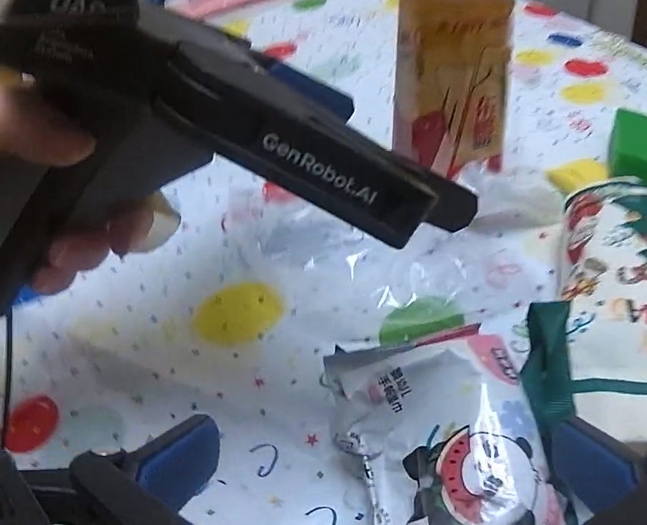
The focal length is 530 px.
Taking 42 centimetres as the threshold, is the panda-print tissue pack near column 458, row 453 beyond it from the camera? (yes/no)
no

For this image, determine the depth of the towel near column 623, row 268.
22.2 centimetres

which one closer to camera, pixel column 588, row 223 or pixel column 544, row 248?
pixel column 588, row 223

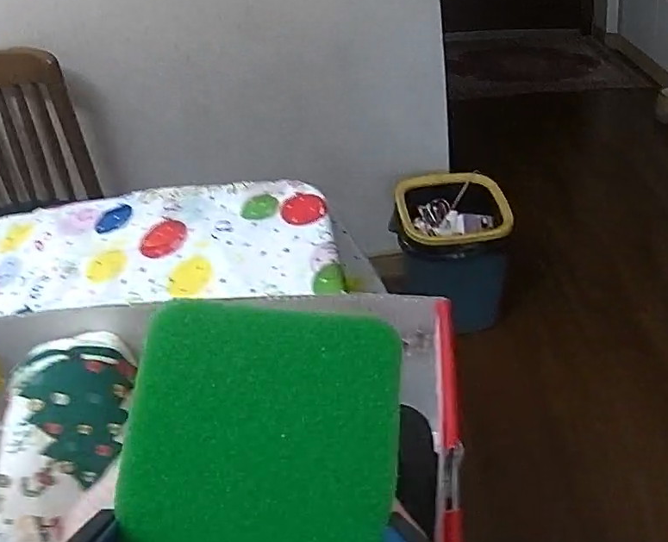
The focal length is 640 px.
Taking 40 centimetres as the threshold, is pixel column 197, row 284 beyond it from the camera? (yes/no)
yes

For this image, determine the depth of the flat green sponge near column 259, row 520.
12.3 centimetres

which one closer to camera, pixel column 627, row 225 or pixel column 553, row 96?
pixel column 627, row 225

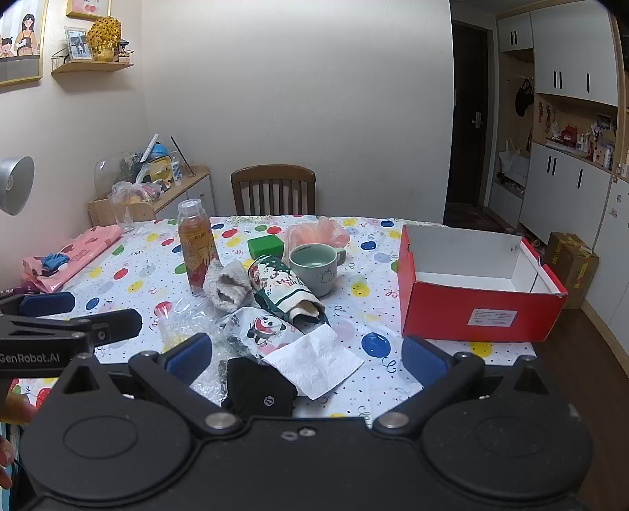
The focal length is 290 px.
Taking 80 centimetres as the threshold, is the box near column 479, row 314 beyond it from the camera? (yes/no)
no

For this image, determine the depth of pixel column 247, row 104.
127.1 centimetres

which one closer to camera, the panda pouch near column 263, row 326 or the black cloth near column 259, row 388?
the black cloth

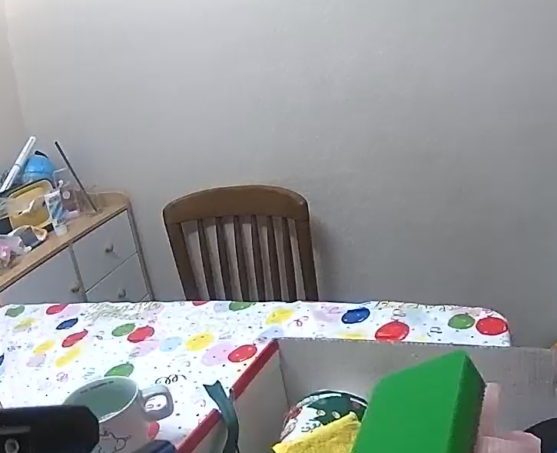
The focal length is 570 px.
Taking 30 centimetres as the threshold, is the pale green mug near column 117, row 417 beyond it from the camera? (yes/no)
yes

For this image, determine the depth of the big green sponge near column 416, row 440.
28.3 centimetres

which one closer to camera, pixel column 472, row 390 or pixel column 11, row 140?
pixel column 472, row 390

